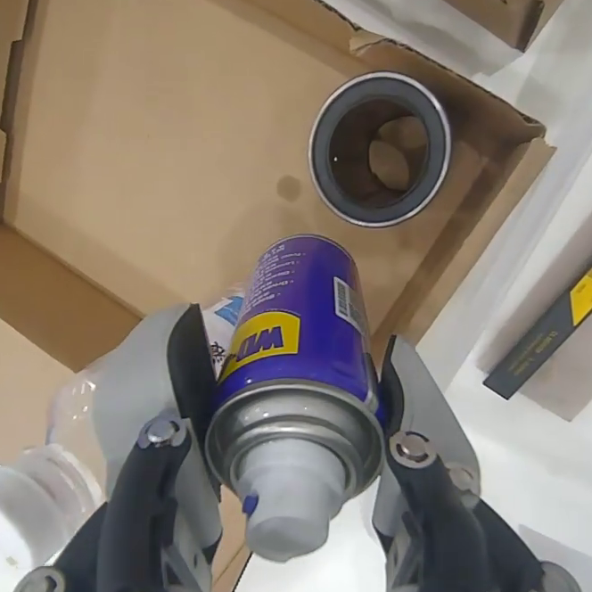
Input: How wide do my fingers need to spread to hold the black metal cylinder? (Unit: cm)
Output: About 5 cm.
